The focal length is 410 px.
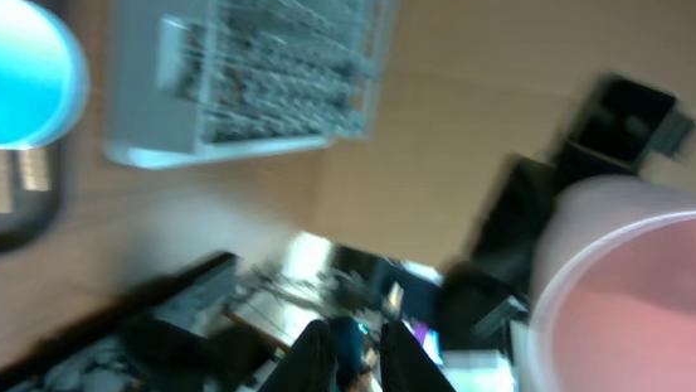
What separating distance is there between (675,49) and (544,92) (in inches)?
8.22

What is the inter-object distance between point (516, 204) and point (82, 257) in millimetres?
384

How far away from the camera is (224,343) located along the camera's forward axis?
0.395 meters

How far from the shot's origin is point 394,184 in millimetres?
891

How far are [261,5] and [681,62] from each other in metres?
0.692

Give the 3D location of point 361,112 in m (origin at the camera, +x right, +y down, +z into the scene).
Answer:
(0.027, -0.161, 0.792)

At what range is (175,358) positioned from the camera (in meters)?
0.385

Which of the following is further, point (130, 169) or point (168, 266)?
point (168, 266)

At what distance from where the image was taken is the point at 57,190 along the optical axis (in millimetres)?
332

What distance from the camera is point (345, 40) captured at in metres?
0.756

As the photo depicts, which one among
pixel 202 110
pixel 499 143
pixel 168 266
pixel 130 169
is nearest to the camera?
pixel 202 110

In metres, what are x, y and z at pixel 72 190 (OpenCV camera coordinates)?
(-0.240, -0.004, 0.355)

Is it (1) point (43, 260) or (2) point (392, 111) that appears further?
(2) point (392, 111)

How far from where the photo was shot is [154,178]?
44.9cm

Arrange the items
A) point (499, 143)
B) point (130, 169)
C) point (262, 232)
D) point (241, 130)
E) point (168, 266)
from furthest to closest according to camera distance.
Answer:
point (499, 143), point (262, 232), point (241, 130), point (168, 266), point (130, 169)

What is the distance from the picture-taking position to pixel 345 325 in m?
2.147

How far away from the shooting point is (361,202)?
0.928 meters

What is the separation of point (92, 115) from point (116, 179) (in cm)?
6.9

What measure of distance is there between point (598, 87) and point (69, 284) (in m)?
0.450

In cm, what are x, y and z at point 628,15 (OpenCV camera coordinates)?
(48.2, -30.9, 68.9)

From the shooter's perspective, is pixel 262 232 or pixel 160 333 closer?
pixel 160 333

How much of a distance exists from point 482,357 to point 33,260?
1.219 feet

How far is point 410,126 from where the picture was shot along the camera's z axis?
85.0 cm
